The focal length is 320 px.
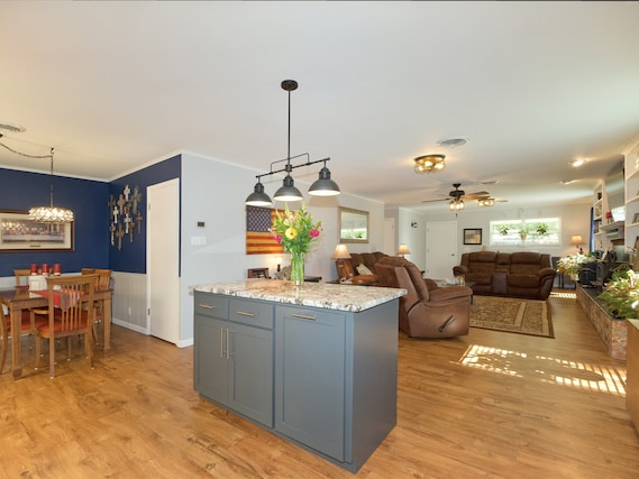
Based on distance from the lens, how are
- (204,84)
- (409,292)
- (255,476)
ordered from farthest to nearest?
(409,292)
(204,84)
(255,476)

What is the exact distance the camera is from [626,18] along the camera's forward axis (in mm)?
1067

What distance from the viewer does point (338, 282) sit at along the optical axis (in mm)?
6217

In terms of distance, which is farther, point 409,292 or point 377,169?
point 377,169

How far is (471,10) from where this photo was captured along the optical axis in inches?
59.8

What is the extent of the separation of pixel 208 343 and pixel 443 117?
2.77 meters

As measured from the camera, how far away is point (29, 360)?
3.32 meters

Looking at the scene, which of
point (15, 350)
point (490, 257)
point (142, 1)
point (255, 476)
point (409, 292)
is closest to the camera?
point (142, 1)

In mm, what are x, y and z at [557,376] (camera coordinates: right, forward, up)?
(2219, 3096, -1283)

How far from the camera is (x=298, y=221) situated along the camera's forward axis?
2417 mm

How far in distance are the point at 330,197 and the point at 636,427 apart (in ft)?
16.4

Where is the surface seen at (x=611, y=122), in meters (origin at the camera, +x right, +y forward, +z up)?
(2.70, 3.10, 1.08)

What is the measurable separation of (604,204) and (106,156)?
7547mm

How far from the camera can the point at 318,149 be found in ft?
12.6

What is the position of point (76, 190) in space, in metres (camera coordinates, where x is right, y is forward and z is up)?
(-3.91, 4.94, 0.79)

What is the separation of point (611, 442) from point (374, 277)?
3.87 metres

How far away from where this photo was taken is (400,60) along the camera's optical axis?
78.2 inches

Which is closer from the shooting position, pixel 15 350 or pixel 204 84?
pixel 204 84

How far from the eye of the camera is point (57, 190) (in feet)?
15.5

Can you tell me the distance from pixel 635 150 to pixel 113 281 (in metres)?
7.20

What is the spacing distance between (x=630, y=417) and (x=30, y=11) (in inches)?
173

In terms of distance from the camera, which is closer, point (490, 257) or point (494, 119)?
point (494, 119)

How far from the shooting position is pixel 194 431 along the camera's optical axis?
211 cm
